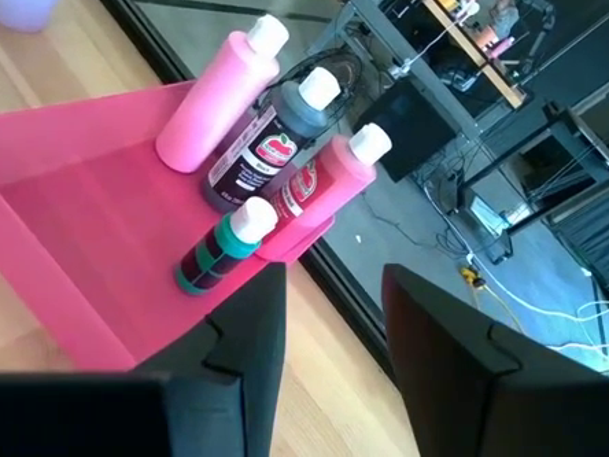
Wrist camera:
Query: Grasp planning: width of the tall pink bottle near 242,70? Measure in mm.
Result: 46mm
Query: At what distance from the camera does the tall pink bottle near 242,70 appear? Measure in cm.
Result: 35cm
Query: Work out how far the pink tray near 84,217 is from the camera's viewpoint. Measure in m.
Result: 0.34m
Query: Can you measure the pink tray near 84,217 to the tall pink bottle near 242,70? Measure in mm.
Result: 166mm
